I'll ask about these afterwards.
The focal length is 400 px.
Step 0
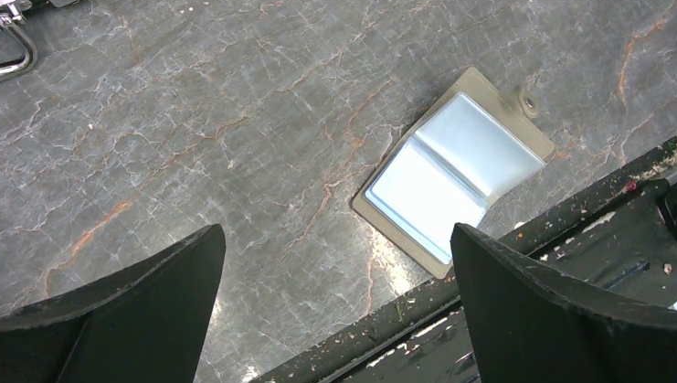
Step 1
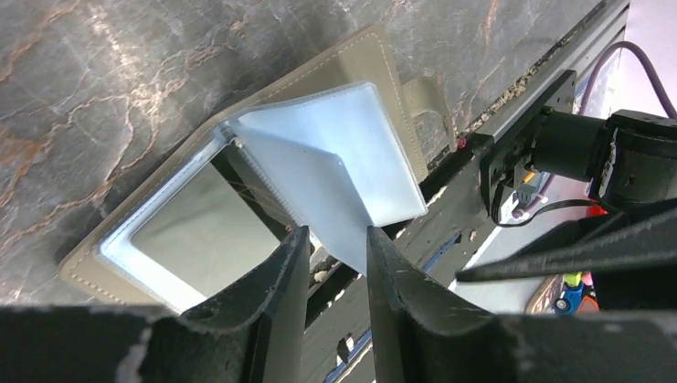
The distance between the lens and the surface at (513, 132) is 36.7 centimeters.
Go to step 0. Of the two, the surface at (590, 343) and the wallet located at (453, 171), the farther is the wallet located at (453, 171).
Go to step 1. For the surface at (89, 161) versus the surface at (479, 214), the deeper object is the surface at (479, 214).
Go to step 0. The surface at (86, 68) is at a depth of 29.9 centimeters.
